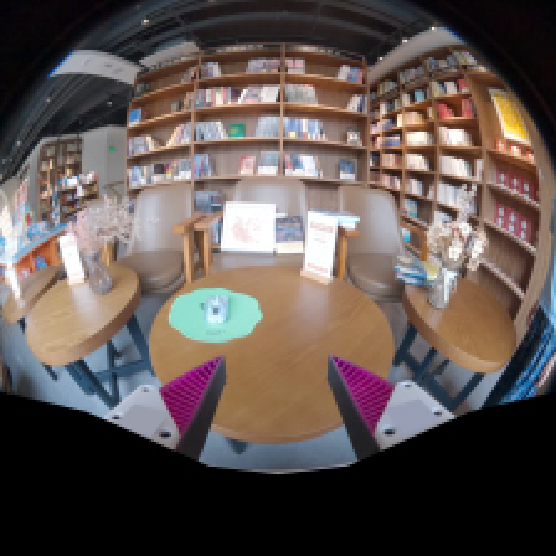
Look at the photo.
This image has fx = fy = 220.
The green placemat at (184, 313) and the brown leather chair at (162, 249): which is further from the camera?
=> The brown leather chair
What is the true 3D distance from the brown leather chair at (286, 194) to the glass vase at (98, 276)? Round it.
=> 1.09 m
